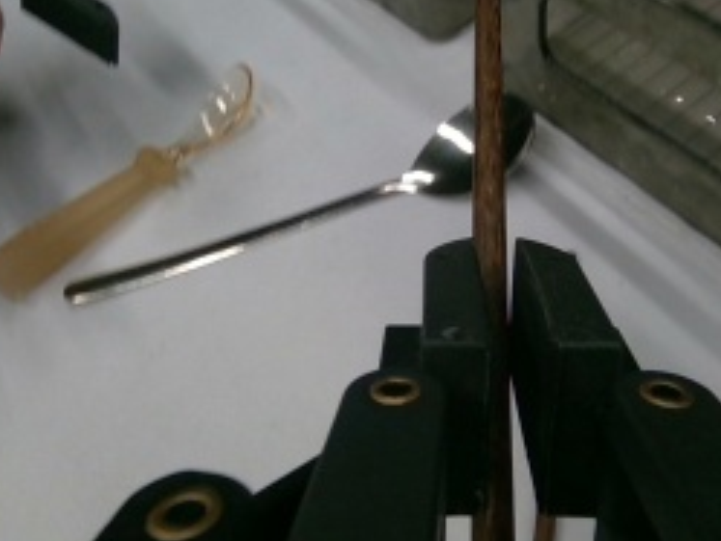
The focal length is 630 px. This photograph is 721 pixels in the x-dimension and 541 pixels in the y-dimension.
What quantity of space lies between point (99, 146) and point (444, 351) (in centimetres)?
26.0

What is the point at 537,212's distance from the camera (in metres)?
0.215

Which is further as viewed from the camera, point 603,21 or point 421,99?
point 421,99

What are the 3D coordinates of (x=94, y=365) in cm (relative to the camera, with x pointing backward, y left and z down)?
(-23.0, 9.1, 3.3)

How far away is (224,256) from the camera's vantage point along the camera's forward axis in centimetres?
24.1

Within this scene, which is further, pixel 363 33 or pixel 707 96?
pixel 363 33

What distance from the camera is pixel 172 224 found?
0.839ft

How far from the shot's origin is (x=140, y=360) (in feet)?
0.744

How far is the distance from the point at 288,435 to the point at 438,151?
11.0 cm

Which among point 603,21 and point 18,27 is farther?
point 18,27

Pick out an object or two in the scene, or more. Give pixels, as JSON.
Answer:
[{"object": "thin dark chopstick", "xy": [487, 70]}]

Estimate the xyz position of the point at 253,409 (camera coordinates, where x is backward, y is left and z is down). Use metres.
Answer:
(-0.206, 0.033, 0.044)

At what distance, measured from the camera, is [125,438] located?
21.3 cm

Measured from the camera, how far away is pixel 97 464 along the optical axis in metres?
0.211

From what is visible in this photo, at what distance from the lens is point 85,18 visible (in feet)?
0.810

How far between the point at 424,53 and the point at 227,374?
158mm

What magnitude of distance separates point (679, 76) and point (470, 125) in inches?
3.38

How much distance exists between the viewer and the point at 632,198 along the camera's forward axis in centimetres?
20.8
